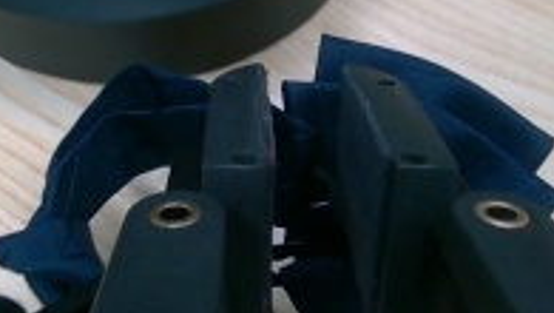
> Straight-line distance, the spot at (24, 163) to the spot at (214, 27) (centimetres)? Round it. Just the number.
6
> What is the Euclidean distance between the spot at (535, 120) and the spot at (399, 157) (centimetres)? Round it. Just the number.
11
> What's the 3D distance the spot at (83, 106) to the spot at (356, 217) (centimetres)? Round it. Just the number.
11
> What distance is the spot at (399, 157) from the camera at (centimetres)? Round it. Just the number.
7
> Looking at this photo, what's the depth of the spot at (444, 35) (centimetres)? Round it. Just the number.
19
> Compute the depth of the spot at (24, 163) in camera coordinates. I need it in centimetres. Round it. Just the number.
16
